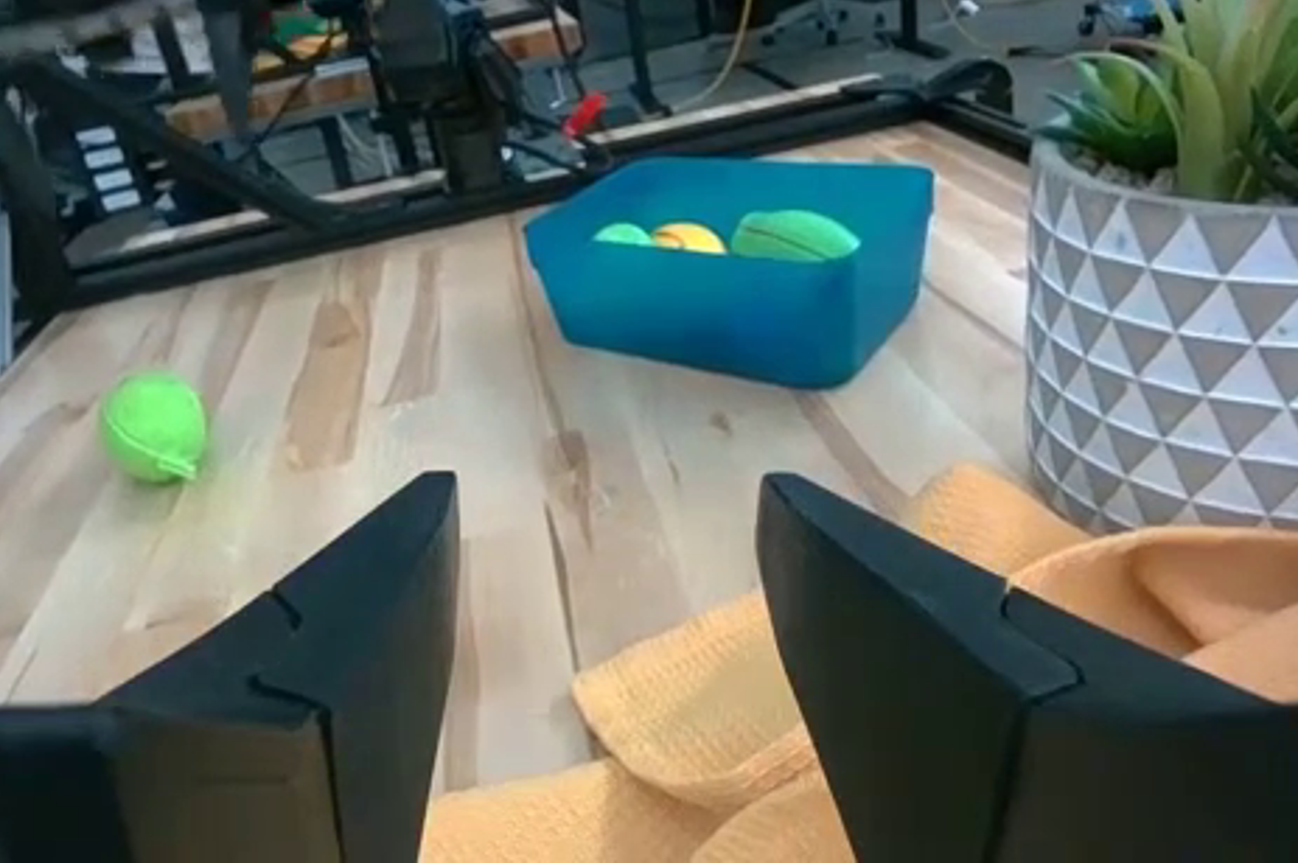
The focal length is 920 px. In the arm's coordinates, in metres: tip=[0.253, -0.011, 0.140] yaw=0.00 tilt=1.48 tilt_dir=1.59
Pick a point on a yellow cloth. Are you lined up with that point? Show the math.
Yellow cloth: pixel (1288, 612)
Where the gripper would land if it went straight down: below the picture
Error right in the picture ≈ 0.158 m
Error up in the picture ≈ 0.090 m
Picture right, in the arm's axes = (cos(yaw), sin(yaw)) = (cos(0.00), sin(0.00)) = (1.000, 0.000)
Picture up, in the arm's axes = (-sin(yaw), cos(yaw)) = (0.000, 1.000)
Move = error right × picture right + error up × picture up = 0.158 × (1.000, 0.000) + 0.090 × (0.000, 1.000) = (0.158, 0.090) m
Target = tip + move = (0.253, -0.011) + (0.158, 0.090) = (0.411, 0.079) m
Distance to move = √(0.158² + 0.090²) = 0.182 m
Lined up (within 0.02 m)? 0.182 ≥ 0.02, so no
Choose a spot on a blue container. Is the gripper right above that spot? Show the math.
Blue container: pixel (783, 320)
Where the gripper would land if it went straight down: below the picture
Error right in the picture ≈ 0.074 m
Error up in the picture ≈ 0.281 m
Picture right, in the arm's axes = (cos(yaw), sin(yaw)) = (cos(0.00), sin(0.00)) = (1.000, 0.000)
Picture up, in the arm's axes = (-sin(yaw), cos(yaw)) = (0.000, 1.000)
Move = error right × picture right + error up × picture up = 0.074 × (1.000, 0.000) + 0.281 × (0.000, 1.000) = (0.074, 0.281) m
Target = tip + move = (0.253, -0.011) + (0.074, 0.281) = (0.327, 0.270) m
Distance to move = √(0.074² + 0.281²) = 0.291 m
Lined up (within 0.02 m)? 0.291 ≥ 0.02, so no
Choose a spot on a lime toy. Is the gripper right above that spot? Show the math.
Lime toy: pixel (152, 413)
Where the gripper would land if it went straight down: below the picture
Error right in the picture ≈ -0.234 m
Error up in the picture ≈ 0.307 m
Picture right, in the arm's axes = (cos(yaw), sin(yaw)) = (cos(0.00), sin(0.00)) = (1.000, 0.000)
Picture up, in the arm's axes = (-sin(yaw), cos(yaw)) = (0.000, 1.000)
Move = error right × picture right + error up × picture up = -0.234 × (1.000, 0.000) + 0.307 × (0.000, 1.000) = (-0.234, 0.307) m
Target = tip + move = (0.253, -0.011) + (-0.234, 0.307) = (0.019, 0.296) m
Distance to move = √((-0.234)² + 0.307²) = 0.386 m
Lined up (within 0.02 m)? 0.386 ≥ 0.02, so no
